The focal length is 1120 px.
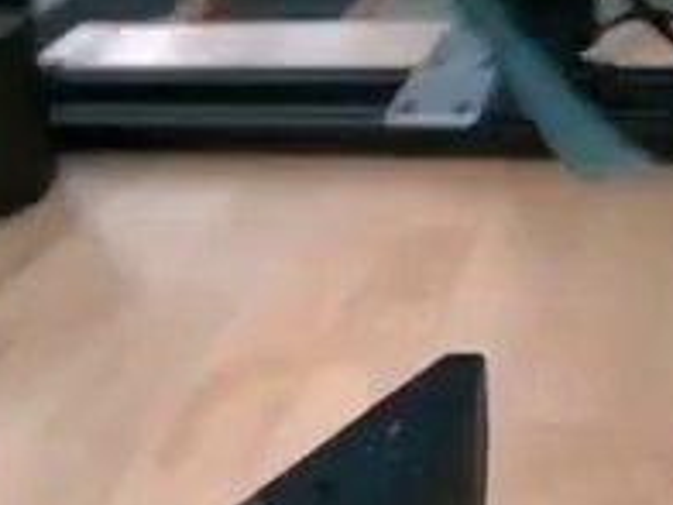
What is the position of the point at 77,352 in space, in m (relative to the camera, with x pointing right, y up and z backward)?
(-0.109, -0.043, -0.520)

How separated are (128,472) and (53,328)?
0.116m

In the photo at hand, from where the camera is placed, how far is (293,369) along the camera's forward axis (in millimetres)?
478

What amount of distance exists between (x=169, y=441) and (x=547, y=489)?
153 millimetres

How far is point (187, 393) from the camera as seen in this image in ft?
1.574

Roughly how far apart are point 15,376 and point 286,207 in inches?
6.02

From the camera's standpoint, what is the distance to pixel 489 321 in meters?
0.476

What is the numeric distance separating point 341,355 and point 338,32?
321mm

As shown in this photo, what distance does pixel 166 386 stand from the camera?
485 mm

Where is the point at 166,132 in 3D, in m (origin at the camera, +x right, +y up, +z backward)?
(-0.092, 0.068, -0.661)

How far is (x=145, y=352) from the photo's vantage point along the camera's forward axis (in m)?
0.509

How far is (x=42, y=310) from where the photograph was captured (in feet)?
1.814

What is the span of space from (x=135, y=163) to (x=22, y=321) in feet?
0.475

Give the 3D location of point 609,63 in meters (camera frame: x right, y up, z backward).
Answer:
(0.153, 0.106, -0.607)

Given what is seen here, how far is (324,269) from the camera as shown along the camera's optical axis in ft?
1.757

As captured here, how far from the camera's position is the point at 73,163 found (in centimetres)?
68.0

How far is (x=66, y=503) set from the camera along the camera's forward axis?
0.440 metres

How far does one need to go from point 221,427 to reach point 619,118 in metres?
0.254
